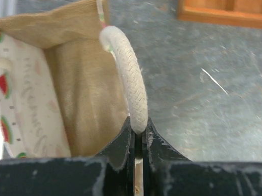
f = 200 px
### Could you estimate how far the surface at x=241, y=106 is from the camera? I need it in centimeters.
About 36.0 cm

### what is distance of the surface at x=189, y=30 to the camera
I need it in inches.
About 13.9 in

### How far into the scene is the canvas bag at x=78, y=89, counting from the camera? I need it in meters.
About 0.335 m

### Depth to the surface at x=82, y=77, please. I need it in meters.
About 0.336 m

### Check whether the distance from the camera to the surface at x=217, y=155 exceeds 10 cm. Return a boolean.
True

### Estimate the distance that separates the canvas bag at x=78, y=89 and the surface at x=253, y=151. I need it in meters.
About 0.344 m

